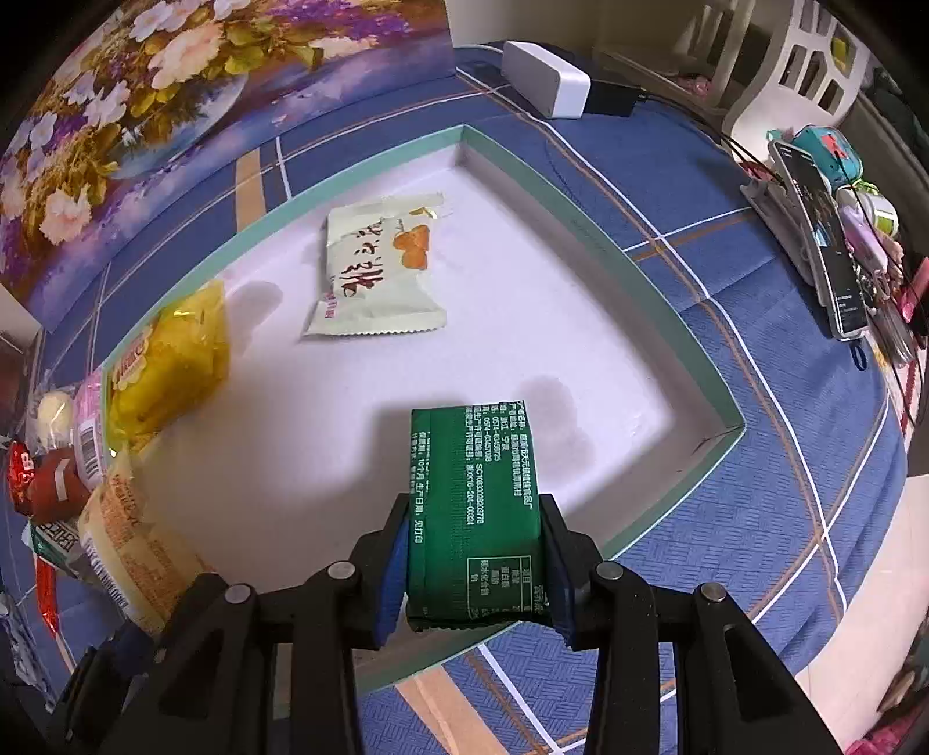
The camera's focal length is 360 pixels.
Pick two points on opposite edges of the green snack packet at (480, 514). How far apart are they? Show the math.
True size ~ 3.6 cm
Opposite edges: (410, 518), (539, 511)
Size in the image = sqrt((539 - 410)**2 + (518 - 511)**2) = 129 px
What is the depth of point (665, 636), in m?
0.06
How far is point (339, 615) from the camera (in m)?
0.06
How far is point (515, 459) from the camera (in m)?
0.10
